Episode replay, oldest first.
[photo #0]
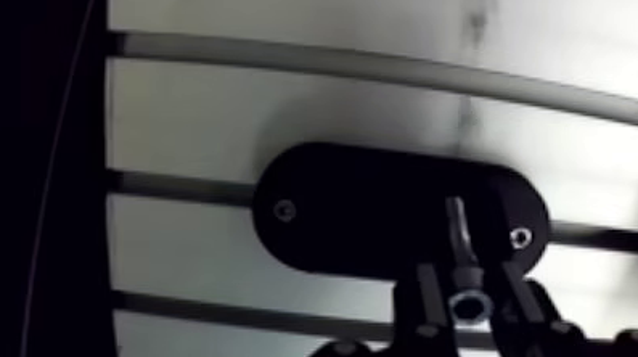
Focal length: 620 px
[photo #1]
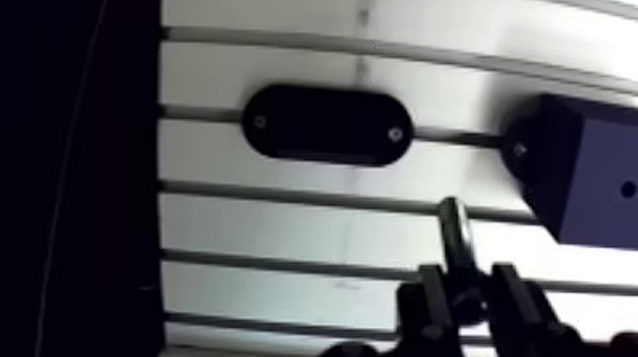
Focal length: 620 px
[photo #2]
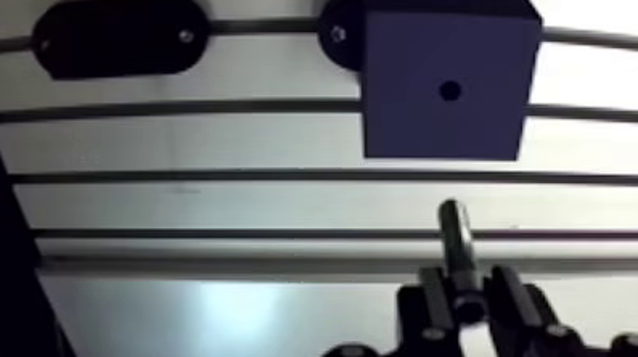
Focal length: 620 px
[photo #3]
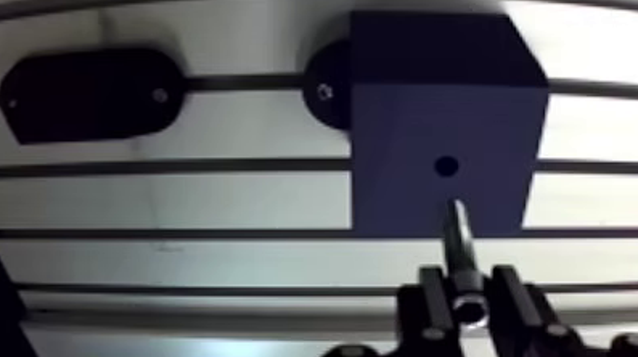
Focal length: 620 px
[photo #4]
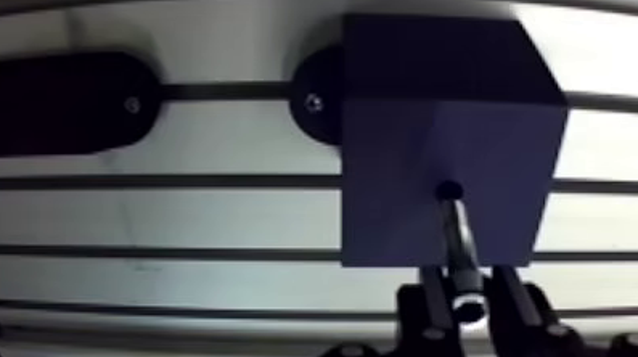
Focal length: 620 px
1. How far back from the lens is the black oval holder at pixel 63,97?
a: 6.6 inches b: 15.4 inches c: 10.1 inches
c
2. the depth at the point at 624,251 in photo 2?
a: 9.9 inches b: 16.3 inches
b
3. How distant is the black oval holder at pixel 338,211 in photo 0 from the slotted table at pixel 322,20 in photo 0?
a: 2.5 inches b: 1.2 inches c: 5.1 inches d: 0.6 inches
a
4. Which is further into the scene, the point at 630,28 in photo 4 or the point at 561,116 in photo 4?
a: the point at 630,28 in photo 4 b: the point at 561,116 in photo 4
a
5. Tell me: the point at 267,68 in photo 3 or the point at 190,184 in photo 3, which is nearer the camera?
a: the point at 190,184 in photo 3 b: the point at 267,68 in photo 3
b
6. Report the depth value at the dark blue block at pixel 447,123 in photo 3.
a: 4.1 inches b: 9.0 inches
b
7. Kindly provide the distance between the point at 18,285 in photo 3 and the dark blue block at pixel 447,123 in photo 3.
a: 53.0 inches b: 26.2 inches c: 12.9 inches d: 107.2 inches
c
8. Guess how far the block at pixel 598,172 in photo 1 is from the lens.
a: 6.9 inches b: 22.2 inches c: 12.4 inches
c
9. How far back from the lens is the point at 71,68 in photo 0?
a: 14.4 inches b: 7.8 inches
b
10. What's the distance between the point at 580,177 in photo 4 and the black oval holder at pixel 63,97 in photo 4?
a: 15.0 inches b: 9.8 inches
b
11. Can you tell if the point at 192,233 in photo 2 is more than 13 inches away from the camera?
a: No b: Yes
b
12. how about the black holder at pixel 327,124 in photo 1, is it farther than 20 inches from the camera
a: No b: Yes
a
